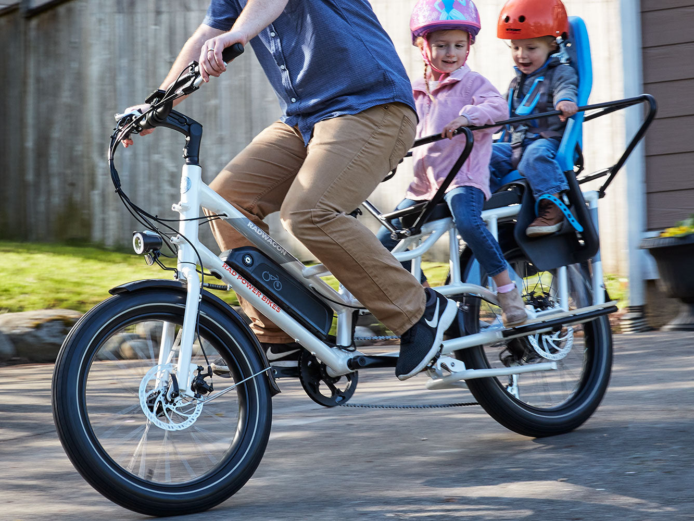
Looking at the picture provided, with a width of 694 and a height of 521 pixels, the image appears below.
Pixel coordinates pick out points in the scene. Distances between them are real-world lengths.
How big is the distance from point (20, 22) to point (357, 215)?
14.1 m

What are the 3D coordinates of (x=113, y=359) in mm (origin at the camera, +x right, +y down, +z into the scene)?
(-767, 324, 5813)

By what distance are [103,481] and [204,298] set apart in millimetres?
860

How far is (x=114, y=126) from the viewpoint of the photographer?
18607mm

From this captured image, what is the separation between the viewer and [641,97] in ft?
24.3

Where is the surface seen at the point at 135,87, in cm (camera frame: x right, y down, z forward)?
(-222, -181, 1859)

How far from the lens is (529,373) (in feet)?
25.0

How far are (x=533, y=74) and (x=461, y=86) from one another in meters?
0.72

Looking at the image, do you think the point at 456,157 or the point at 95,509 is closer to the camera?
the point at 95,509

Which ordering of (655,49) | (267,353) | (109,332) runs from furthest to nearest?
(655,49), (267,353), (109,332)

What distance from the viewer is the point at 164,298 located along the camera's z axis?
5800 mm

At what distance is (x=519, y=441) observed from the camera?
293 inches

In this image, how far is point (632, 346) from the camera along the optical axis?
39.3 feet

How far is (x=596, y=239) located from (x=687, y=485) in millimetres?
1943

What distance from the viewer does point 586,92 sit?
770 cm

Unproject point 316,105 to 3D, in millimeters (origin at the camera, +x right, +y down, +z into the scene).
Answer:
(-112, -566, 6477)

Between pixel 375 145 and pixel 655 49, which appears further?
pixel 655 49

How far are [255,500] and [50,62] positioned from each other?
14.4m

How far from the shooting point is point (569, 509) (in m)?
5.50

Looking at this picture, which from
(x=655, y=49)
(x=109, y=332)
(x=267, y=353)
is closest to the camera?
(x=109, y=332)

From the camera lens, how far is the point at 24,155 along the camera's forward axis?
65.5ft

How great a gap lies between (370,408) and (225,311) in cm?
325
